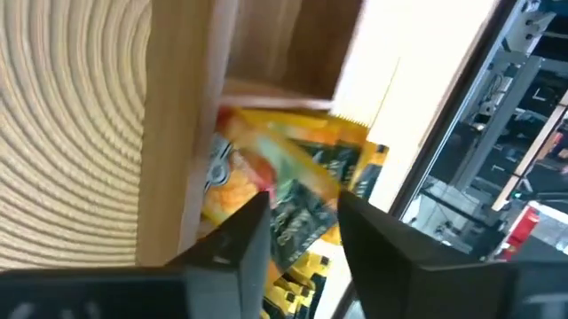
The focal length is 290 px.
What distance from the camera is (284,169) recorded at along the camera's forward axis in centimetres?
11.0

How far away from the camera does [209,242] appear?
0.220 feet

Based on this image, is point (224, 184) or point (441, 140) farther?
point (441, 140)

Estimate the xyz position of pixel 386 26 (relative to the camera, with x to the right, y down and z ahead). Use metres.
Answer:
(0.081, -0.105, 0.226)

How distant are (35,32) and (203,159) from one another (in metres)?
0.071

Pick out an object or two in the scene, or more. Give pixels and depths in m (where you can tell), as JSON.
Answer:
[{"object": "yellow-green sachets", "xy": [306, 190], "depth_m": 0.110}, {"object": "white-and-orange sachet", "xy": [232, 181], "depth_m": 0.117}, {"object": "wooden tray", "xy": [182, 125]}]

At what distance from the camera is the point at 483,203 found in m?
2.726

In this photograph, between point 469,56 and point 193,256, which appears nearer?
point 193,256

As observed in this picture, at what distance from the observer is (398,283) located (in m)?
0.065

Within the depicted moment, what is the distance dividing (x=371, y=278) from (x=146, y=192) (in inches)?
4.45

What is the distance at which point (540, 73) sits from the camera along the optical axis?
7.073 feet

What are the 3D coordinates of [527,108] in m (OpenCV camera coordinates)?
(1.910, -0.396, 2.241)

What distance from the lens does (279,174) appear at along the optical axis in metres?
0.111

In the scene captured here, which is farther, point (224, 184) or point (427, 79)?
point (427, 79)

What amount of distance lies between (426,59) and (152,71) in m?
0.276

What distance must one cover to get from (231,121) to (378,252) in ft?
0.226

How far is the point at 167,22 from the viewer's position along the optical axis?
0.365ft

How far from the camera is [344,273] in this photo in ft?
1.478
